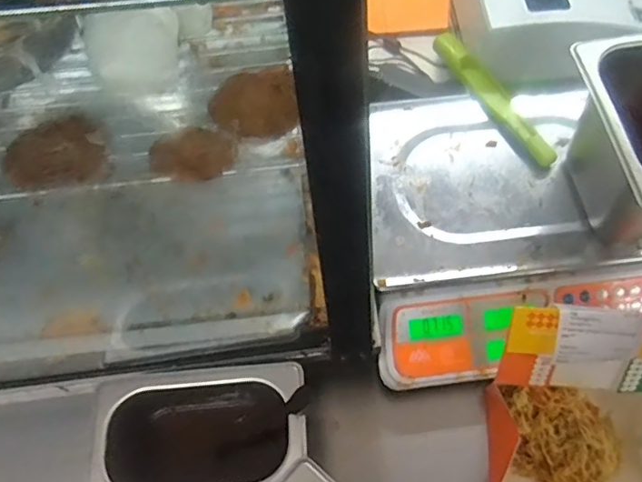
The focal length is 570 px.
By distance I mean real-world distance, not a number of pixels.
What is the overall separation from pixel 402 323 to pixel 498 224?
146 mm

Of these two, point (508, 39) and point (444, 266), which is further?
point (508, 39)

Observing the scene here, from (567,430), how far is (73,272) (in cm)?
51.4

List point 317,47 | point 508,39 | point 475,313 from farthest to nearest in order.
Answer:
1. point 508,39
2. point 475,313
3. point 317,47

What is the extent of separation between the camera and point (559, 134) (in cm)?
63.3

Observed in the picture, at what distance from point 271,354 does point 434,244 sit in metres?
0.20

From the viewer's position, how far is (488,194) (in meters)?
0.61

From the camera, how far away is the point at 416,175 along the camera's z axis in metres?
0.63

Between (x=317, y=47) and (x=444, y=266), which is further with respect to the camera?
(x=444, y=266)

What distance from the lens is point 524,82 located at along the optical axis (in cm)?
67.9

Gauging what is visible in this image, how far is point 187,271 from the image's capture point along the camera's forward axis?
1.891 feet

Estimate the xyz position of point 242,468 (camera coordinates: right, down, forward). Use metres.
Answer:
(-0.073, 0.215, 0.542)

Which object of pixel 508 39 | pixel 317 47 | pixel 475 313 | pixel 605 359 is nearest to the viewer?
pixel 317 47

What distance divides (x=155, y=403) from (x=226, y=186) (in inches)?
8.65

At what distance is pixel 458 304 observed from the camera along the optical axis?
1.885 ft

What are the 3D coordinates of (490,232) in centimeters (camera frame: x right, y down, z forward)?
(17.7, -0.9, 58.0)

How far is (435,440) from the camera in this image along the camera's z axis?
0.62m

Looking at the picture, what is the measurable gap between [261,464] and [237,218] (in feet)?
0.79

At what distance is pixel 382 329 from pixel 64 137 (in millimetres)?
344

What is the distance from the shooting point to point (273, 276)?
0.58m

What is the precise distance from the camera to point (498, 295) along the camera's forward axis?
0.57 metres

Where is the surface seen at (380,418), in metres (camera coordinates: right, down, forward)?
(0.067, 0.201, 0.637)

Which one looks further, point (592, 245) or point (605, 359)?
point (592, 245)
